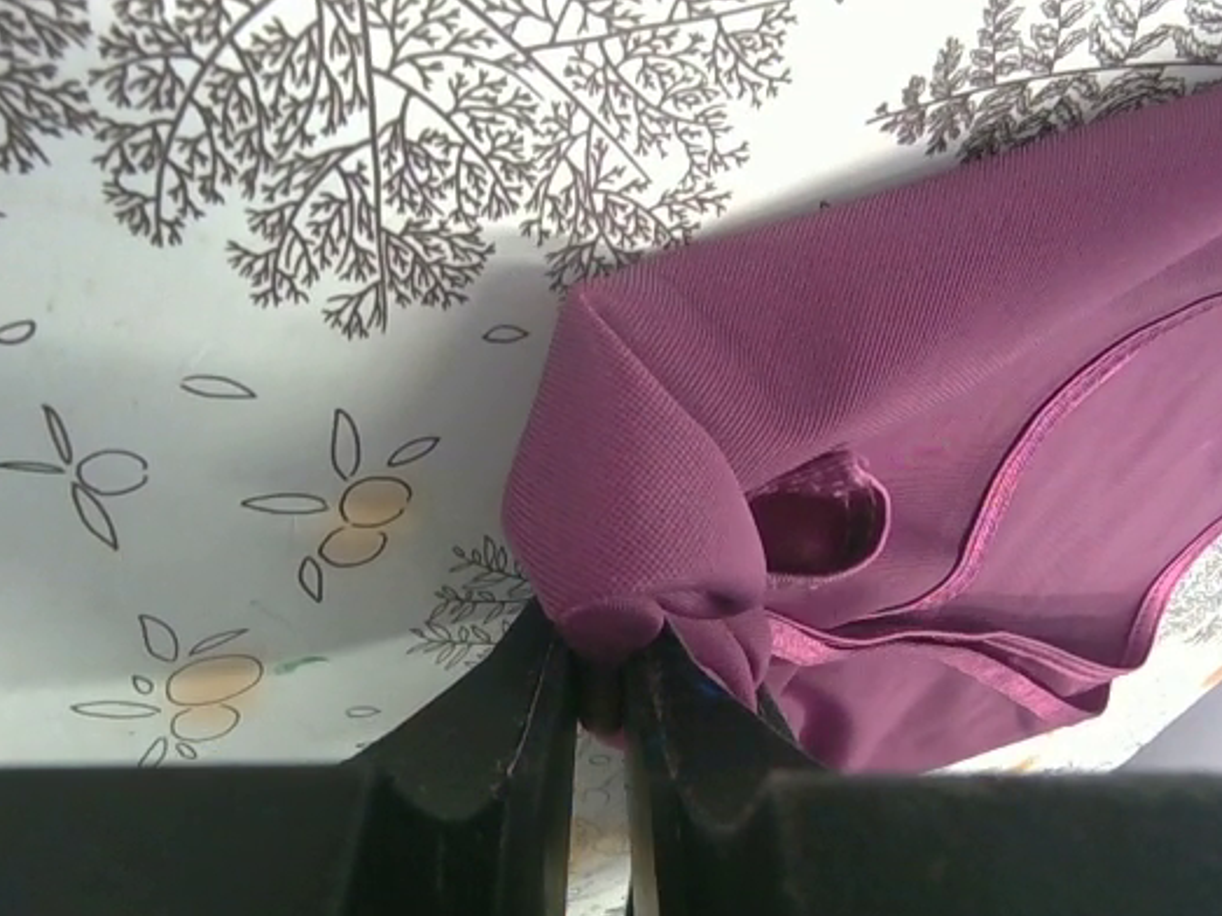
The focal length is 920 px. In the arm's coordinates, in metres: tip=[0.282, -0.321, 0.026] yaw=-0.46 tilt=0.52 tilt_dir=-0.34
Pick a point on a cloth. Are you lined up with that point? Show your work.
Cloth: at (912, 510)
Spot straight below the gripper: (578, 580)
Error right in the image ≈ 0.075 m
Error up in the image ≈ -0.018 m (measured in the arm's xy plane; from this camera angle, the point appears above the landing spot)
Image right, in the arm's axes = (cos(yaw), sin(yaw)) = (cos(-0.46), sin(-0.46)) = (0.896, -0.444)
Image up, in the arm's axes = (-sin(yaw), cos(yaw)) = (0.444, 0.896)
Move = error right * image right + error up * image up = 0.075 * (0.896, -0.444) + (-0.018) * (0.444, 0.896) = (0.059, -0.049) m
Target = tip + move = (0.282, -0.321) + (0.059, -0.049) = (0.341, -0.370) m
Distance to move = sqrt(0.059^2 + (-0.049)^2) = 0.077 m
Lined up (within 0.02 m)? 0.077 >= 0.02, so no
